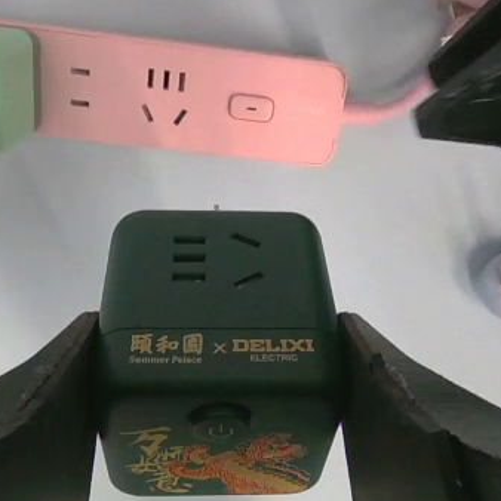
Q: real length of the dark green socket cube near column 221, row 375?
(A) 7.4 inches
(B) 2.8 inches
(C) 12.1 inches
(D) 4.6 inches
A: (B)
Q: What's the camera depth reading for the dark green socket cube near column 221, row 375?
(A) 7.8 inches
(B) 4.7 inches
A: (B)
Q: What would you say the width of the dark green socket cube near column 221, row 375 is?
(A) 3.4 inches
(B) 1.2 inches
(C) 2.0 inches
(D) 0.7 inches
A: (C)
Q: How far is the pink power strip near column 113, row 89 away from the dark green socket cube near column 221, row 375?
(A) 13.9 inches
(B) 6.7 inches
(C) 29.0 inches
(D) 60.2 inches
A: (B)
